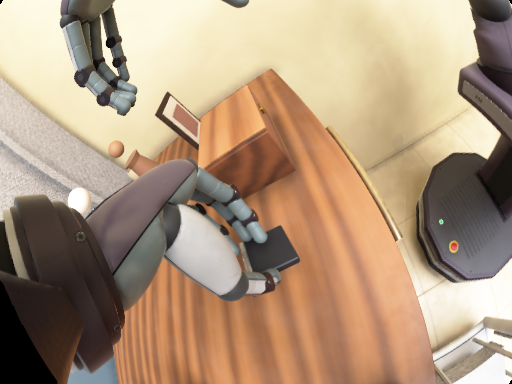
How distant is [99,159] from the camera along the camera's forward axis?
0.58 m

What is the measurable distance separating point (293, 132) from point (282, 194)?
0.399 ft

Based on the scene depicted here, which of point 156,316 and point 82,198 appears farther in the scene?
point 156,316

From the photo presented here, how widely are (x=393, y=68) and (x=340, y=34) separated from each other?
31.0 cm

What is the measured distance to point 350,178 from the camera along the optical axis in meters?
0.23

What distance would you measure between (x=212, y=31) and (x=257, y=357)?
71.0 centimetres

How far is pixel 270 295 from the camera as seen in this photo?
216 millimetres

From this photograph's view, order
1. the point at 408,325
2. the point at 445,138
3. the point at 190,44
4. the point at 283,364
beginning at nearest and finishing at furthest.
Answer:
the point at 408,325, the point at 283,364, the point at 190,44, the point at 445,138

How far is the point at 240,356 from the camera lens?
0.623 ft

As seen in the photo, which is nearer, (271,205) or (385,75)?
(271,205)

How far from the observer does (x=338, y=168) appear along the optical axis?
246mm

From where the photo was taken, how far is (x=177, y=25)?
14.04 inches

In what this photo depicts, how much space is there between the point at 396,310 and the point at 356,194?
146 mm

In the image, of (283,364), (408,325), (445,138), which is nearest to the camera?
(408,325)

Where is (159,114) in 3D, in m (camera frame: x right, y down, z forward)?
(-0.204, -0.164, 0.346)

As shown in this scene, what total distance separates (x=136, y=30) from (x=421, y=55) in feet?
3.60

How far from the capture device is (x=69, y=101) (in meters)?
0.40

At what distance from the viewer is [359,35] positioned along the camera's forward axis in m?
0.43

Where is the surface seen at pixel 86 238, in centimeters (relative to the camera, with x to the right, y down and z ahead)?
(-4.9, 1.3, 3.9)

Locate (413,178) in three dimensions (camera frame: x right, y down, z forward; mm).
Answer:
(924, -79, 855)

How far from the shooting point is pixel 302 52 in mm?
488

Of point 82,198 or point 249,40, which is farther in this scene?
point 249,40

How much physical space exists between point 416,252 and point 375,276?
90.1 centimetres
